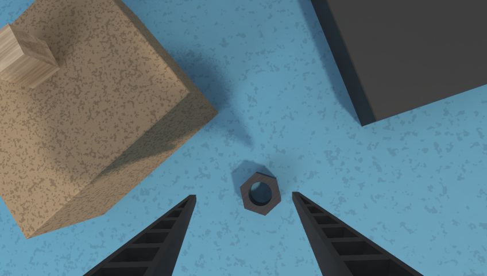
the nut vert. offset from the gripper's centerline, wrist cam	Down 24 mm.
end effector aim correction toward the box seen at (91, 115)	Left 108 mm, then up 53 mm.
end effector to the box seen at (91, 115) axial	18 mm.
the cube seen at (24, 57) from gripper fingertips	168 mm.
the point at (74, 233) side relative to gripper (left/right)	Left.
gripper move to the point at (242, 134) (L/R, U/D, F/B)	Left 1 mm, then up 29 mm, then forward 74 mm.
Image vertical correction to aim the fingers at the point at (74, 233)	Down.
